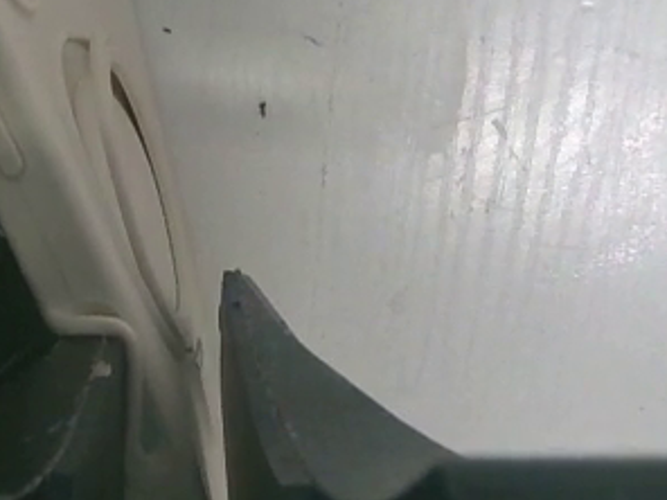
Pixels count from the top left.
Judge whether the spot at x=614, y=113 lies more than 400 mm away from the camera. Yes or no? No.
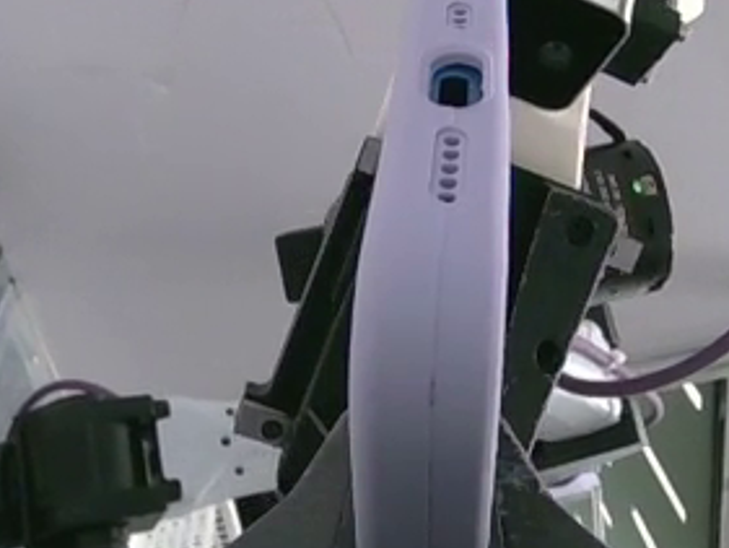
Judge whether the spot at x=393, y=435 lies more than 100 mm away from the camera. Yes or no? No.
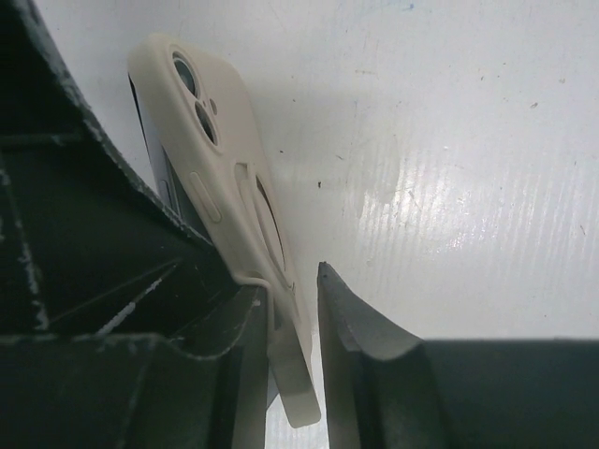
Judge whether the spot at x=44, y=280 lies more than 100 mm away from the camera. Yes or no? No.
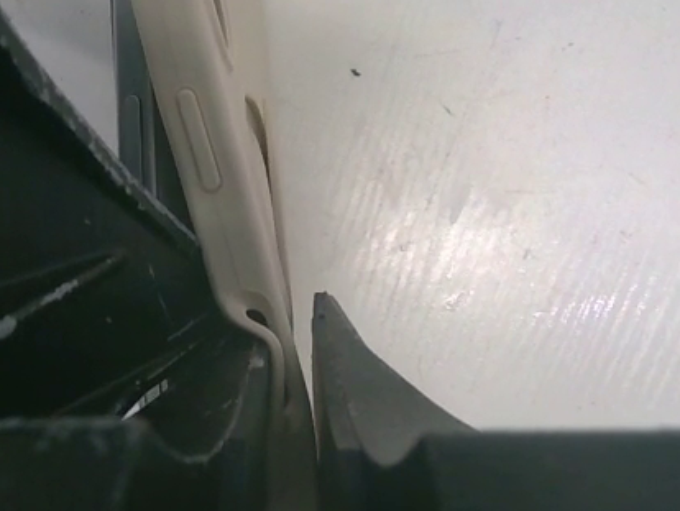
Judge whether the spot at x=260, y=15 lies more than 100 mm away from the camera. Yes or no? Yes.
